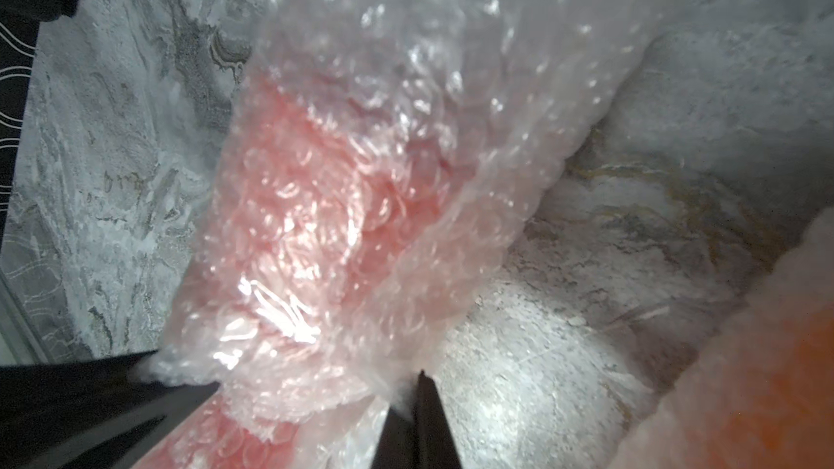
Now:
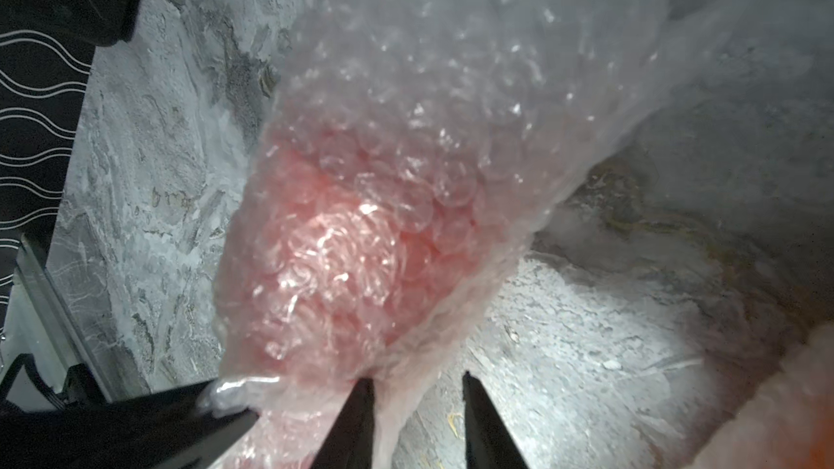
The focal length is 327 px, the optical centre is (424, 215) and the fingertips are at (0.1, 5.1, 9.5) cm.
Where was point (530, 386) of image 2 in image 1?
[496, 350]
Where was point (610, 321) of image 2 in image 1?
[574, 275]
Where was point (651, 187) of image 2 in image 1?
[612, 130]
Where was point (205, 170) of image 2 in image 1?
[157, 149]
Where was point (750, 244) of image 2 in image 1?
[714, 181]
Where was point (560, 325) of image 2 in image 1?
[523, 284]
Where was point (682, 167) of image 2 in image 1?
[644, 106]
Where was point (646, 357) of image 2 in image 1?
[611, 310]
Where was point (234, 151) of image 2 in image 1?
[186, 126]
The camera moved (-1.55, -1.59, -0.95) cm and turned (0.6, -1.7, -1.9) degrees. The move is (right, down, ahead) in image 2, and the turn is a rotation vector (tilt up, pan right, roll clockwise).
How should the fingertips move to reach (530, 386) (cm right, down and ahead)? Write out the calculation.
In image 1: (496, 350)
Lens distortion: small, but non-square pixels can throw off triangulation
Depth by eye ~ 14.9 cm
Right of the camera ~ 4.9 cm
Down from the camera ~ 7.3 cm
Offset = (right, down, depth) - fingertips = (4.9, 7.3, 14.9) - (0.1, 5.1, 9.5) = (4.8, 2.2, 5.4) cm
Would the fingertips close on that exact spot? no
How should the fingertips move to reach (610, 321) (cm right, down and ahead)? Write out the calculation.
In image 1: (574, 275)
Lens distortion: small
Without the rotation = (574, 275) rotated by (-0.6, 1.7, 1.9) degrees = (584, 285)
Disparity in y = 285 - 321 = -36 px
Pixels from centre = 285 - 215 = 70 px
Depth = (focal length * move down - pixels from centre * move ahead) / disparity = (327 * (-1.59) - 70 * (-0.95)) / (-36) = (-519.93 - (-66.5)) / (-36) = -453.43 / (-36) = 12.6 cm
Right of the camera ~ 7.2 cm
Down from the camera ~ 3.8 cm
Offset = (right, down, depth) - fingertips = (7.2, 3.8, 12.6) - (0.1, 5.1, 9.5) = (7.1, -1.3, 3.1) cm
Would the fingertips close on that exact spot? no
